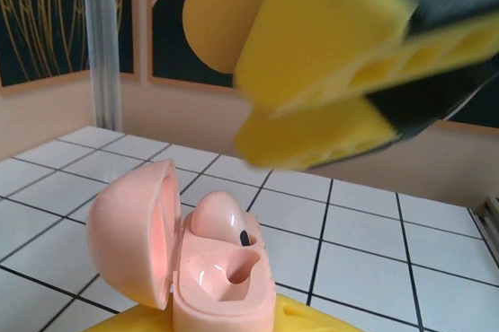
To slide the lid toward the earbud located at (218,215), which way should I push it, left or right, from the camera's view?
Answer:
right
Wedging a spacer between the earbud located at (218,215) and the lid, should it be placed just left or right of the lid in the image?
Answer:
right
